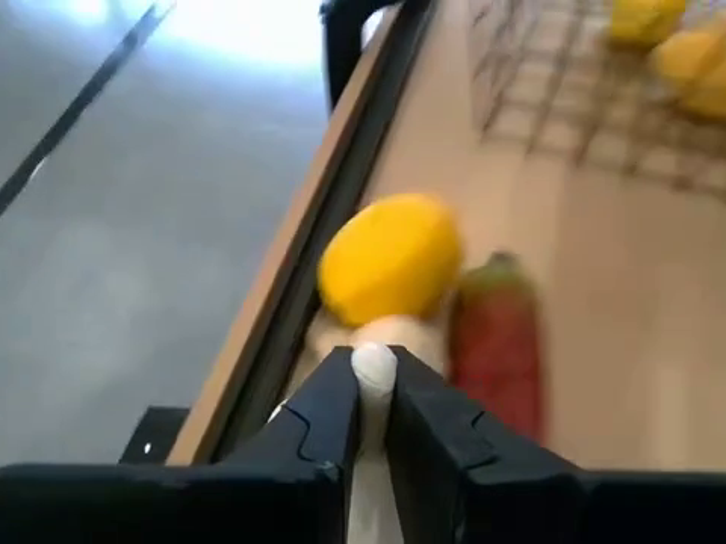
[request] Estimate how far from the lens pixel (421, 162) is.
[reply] Depth: 27.9 centimetres.
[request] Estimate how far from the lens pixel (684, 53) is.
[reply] Depth: 26.4 centimetres.
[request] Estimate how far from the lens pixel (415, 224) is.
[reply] Depth: 20.6 centimetres.
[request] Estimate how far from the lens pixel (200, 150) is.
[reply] Depth: 149.6 centimetres.
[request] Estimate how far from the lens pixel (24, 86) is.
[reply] Depth: 170.9 centimetres.
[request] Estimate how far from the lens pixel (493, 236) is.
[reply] Depth: 25.2 centimetres.
